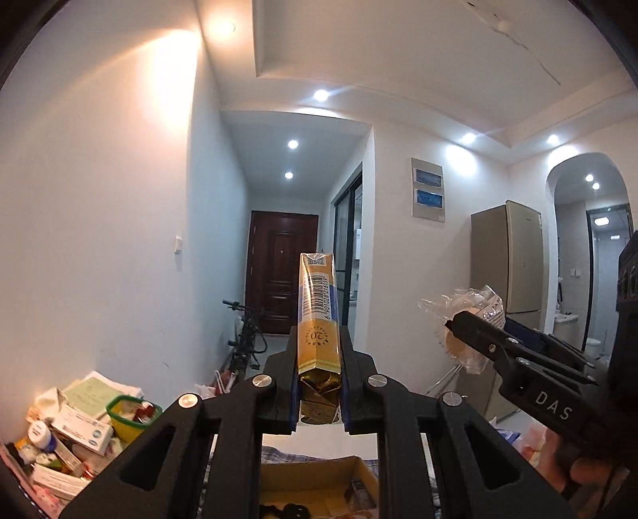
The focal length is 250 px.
Query: What distance is the point at (390,155) from the camera at (centimeters)? Use a full sentence.
Result: The distance from the camera to the point at (390,155) is 174 cm.
Query: Which is further off, the slim gold-and-blue carton or the point at (205,180)? Use a full sentence.
Result: From the camera's viewpoint, the farther of the slim gold-and-blue carton and the point at (205,180) is the point at (205,180).
